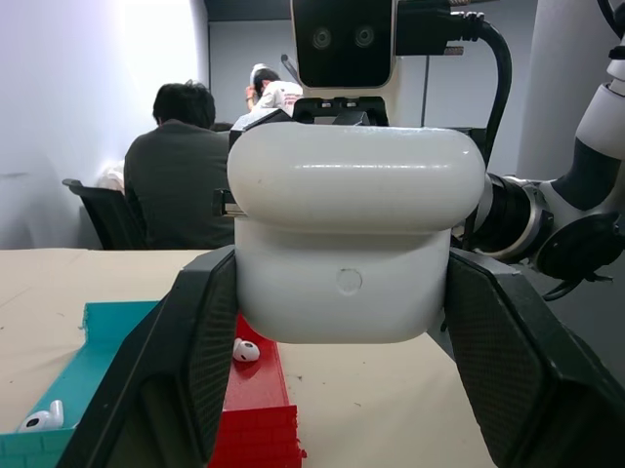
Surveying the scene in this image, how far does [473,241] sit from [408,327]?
219mm

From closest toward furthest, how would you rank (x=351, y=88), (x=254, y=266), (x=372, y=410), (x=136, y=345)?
(x=136, y=345)
(x=254, y=266)
(x=351, y=88)
(x=372, y=410)

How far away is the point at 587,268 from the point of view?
0.298m

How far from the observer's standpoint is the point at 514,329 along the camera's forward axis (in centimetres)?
6.3

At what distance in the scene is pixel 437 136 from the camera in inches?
3.16

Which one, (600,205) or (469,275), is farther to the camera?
(600,205)

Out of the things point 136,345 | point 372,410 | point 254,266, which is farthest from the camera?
point 372,410

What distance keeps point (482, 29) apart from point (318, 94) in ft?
0.230

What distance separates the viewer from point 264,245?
8.7cm

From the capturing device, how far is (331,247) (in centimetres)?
8.6

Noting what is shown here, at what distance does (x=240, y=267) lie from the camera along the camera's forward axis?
0.301 ft

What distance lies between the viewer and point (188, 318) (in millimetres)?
67

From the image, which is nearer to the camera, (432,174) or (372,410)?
(432,174)

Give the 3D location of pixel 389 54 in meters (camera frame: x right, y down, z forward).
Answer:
(0.033, -0.074, 0.158)

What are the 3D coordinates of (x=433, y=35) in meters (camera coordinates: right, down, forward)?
(0.050, -0.080, 0.153)

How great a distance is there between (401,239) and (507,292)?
24mm

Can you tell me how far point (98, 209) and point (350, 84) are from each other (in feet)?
3.055

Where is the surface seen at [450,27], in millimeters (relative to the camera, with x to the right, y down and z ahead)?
(56, -82, 150)

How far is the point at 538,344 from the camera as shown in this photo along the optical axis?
0.060 meters

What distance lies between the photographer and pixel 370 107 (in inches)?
6.45

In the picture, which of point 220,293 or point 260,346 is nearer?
point 220,293

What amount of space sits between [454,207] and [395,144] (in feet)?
0.057

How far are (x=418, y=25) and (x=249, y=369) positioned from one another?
25.9cm
